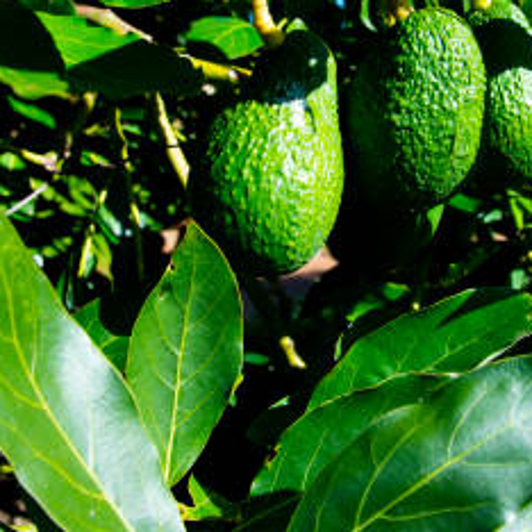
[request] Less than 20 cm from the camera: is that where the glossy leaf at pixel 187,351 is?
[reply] No
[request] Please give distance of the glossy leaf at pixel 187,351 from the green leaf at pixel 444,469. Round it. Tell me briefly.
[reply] Roughly 12 cm in a straight line.
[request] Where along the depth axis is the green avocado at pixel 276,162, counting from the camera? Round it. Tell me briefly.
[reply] Estimated at 39 cm.
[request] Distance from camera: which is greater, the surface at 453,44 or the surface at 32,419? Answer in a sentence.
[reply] The surface at 453,44 is further.
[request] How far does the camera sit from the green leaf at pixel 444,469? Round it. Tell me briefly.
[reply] Estimated at 27 cm.
